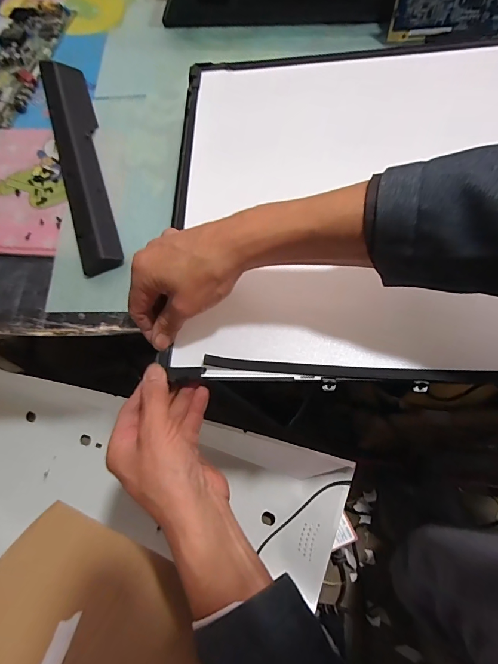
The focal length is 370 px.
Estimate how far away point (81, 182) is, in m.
0.478
